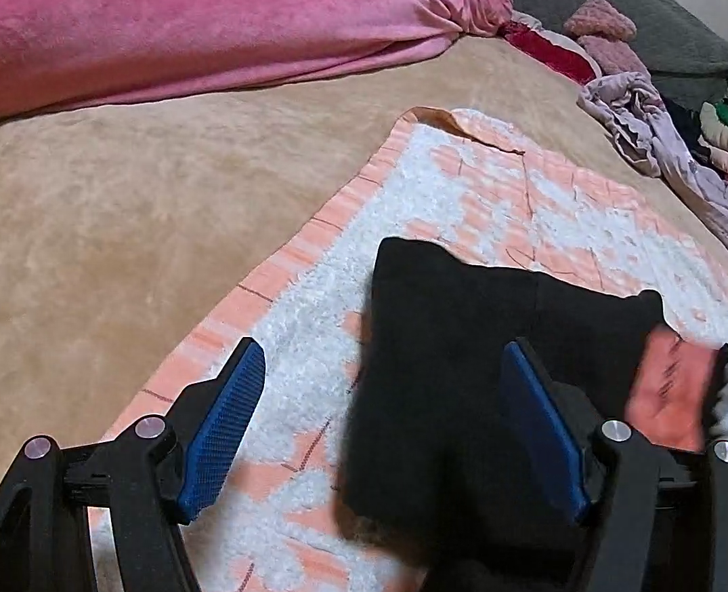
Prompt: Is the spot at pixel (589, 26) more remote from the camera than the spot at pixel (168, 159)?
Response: yes

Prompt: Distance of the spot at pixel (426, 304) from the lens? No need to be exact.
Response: 0.21 m

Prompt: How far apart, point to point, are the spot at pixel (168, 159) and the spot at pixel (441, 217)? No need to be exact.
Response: 0.21 m

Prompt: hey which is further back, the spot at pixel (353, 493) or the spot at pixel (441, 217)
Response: the spot at pixel (441, 217)

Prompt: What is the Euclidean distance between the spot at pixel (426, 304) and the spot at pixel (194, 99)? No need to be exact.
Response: 0.30 m

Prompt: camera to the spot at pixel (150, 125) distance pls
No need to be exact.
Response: 0.29 m

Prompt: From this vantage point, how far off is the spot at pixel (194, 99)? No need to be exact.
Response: 0.34 m

